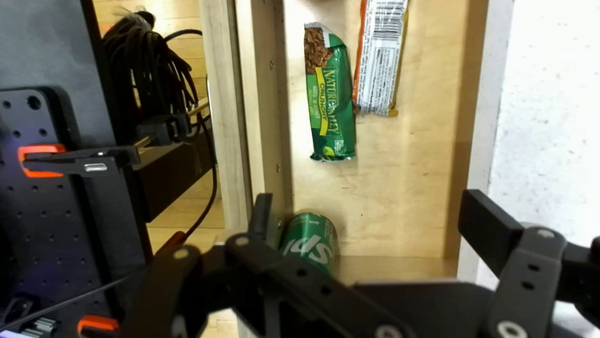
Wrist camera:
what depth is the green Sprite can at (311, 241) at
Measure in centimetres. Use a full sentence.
From where the picture was taken, the green Sprite can at (311, 241) is about 33.8 centimetres away.
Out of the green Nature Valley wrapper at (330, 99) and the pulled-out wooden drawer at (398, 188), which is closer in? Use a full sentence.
The green Nature Valley wrapper at (330, 99) and the pulled-out wooden drawer at (398, 188) differ in depth, and the closer of them is the green Nature Valley wrapper.
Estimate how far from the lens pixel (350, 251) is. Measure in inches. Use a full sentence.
The depth of pixel (350, 251) is 16.2 inches.
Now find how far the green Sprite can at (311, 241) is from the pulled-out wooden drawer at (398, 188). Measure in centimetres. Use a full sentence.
Measured in 3D, the distance from the pulled-out wooden drawer at (398, 188) to the green Sprite can at (311, 241) is 11.6 centimetres.
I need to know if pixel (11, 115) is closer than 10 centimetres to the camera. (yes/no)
no
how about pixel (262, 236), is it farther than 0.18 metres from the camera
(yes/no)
no
